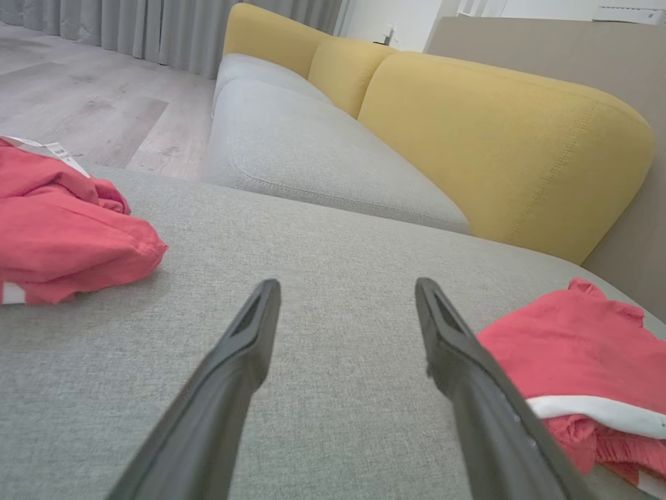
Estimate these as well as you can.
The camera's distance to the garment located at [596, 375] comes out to 22.6 centimeters.
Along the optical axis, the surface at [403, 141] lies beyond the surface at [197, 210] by 88.0 centimeters.
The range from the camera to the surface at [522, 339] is 25.5 centimeters.
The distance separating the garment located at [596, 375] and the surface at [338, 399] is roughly 19.0 centimeters.
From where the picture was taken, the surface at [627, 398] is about 21.5 centimeters away.
